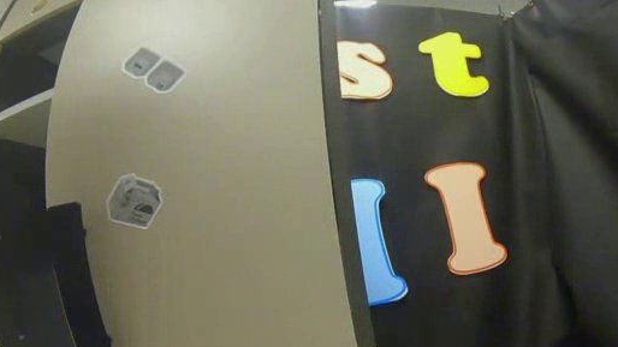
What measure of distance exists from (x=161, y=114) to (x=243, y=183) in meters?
0.108

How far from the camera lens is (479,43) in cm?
115.9

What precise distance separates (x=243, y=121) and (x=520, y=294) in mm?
876

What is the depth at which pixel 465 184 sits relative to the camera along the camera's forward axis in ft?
3.048

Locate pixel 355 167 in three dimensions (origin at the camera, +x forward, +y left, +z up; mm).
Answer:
(900, -108, 16)

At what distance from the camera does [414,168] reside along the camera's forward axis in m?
0.932

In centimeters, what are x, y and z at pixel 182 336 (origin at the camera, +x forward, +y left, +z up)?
(29.3, 11.9, -14.9)

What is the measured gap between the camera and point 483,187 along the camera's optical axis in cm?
94.7

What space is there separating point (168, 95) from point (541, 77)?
109.5 cm

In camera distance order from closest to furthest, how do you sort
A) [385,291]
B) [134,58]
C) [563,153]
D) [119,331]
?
[119,331] → [134,58] → [385,291] → [563,153]

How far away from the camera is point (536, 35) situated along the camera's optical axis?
3.364ft

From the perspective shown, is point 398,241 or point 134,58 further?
point 398,241

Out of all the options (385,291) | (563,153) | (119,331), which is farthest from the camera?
(563,153)

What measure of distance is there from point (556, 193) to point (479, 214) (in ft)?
0.785

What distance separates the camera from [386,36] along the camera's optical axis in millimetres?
1097

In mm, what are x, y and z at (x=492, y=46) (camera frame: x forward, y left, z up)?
(1164, -587, 535)

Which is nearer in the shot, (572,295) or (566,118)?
(572,295)

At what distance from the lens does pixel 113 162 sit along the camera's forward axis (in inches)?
12.42

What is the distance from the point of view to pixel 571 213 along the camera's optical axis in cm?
81.4

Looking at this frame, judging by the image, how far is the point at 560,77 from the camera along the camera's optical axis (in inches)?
35.34

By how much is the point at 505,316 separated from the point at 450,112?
657 millimetres

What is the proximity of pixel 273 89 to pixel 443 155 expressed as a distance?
728 mm

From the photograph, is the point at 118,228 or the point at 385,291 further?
the point at 385,291
